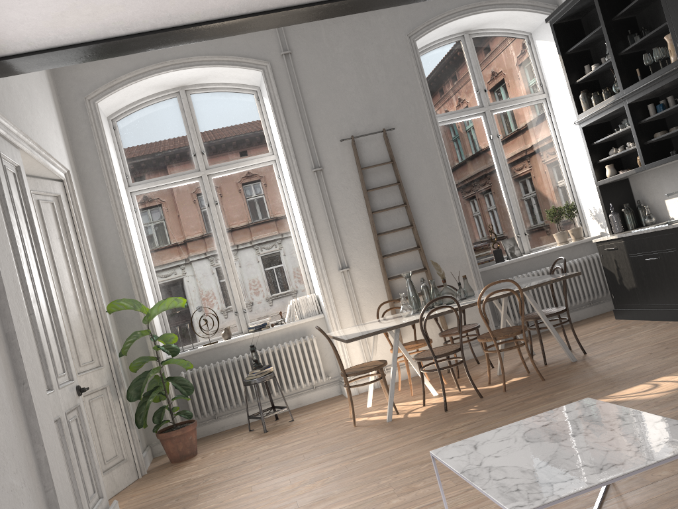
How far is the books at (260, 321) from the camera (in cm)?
667.8
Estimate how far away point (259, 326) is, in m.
6.652
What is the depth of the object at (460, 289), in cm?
561.2
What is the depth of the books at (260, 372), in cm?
609.0
